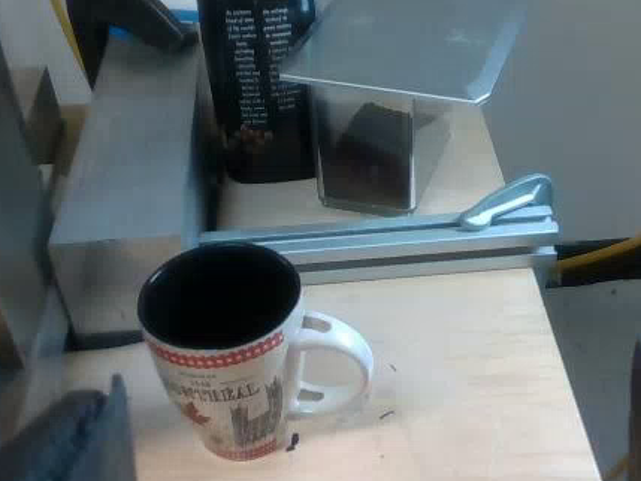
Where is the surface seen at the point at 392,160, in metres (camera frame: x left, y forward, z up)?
(-0.050, 0.639, 0.056)

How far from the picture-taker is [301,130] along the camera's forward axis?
0.686 m

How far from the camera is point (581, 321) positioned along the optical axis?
168.6 centimetres

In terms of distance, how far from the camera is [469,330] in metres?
0.571

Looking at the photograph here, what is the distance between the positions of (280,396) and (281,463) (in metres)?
0.050

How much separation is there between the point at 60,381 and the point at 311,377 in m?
0.148

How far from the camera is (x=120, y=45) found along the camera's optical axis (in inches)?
29.56

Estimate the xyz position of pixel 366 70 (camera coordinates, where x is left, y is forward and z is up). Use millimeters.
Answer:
(-31, 603, 112)

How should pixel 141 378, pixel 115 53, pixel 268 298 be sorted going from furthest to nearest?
pixel 115 53 → pixel 141 378 → pixel 268 298

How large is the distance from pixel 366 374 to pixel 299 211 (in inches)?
9.36

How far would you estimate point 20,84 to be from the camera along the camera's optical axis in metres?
0.693

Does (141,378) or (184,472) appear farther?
(141,378)

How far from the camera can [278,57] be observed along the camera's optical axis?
0.650m

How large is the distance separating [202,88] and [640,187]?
0.977 m

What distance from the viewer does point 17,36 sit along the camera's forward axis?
119.4 centimetres

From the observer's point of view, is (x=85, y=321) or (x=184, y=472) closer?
(x=184, y=472)

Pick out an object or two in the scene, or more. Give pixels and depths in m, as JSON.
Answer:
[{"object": "black bag", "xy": [254, 44], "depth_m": 0.642}, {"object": "mug", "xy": [236, 356], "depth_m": 0.435}, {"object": "small metal plate", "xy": [401, 53], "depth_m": 0.619}]

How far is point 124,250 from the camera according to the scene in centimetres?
54.9
